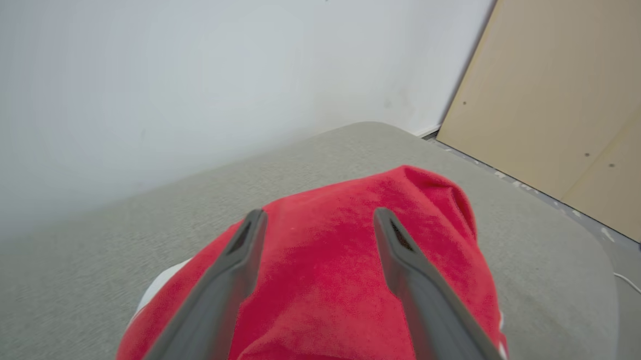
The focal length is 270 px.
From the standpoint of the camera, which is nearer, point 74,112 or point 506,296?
point 506,296

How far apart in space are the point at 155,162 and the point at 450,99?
1.282 m

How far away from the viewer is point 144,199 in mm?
295

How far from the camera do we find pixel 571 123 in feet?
3.404

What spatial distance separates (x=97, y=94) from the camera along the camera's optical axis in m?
0.339

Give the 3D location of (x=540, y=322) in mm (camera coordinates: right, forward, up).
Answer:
(206, 250, -134)

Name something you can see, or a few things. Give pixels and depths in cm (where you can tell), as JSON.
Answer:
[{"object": "garment", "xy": [336, 282]}, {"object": "tan board", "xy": [565, 96], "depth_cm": 101.3}]

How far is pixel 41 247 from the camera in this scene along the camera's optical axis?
0.224 meters

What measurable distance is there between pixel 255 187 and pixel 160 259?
13.5 cm

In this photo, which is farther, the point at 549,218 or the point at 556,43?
the point at 556,43

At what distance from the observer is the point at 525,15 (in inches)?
38.59

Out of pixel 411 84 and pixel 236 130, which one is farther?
pixel 411 84

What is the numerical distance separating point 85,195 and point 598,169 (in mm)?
1590

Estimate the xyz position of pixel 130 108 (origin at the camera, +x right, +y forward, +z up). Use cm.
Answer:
(-27.8, 37.6, 10.4)

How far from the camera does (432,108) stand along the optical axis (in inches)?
46.54

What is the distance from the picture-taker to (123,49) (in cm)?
33.4

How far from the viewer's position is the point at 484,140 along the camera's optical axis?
127.4 cm

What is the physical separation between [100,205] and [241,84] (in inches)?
12.19
